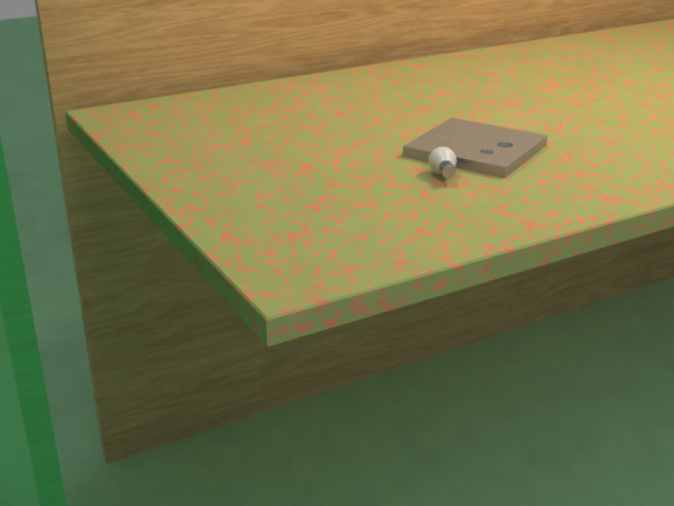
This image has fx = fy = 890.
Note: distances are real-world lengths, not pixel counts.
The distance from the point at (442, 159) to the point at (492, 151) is 9 centimetres.
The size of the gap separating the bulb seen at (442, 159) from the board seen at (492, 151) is 1 centimetre.
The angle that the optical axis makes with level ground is 26 degrees.
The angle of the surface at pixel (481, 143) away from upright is 90 degrees.
